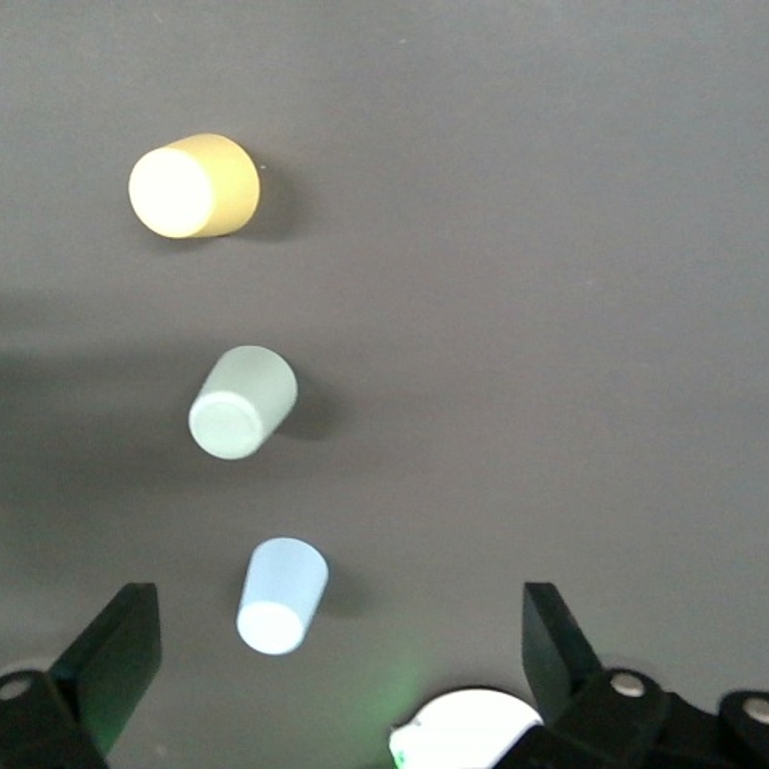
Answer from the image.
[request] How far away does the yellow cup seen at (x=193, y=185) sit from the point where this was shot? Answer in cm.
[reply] 39.8 centimetres.
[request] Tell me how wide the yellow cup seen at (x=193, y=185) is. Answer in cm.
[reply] 6.8 centimetres.
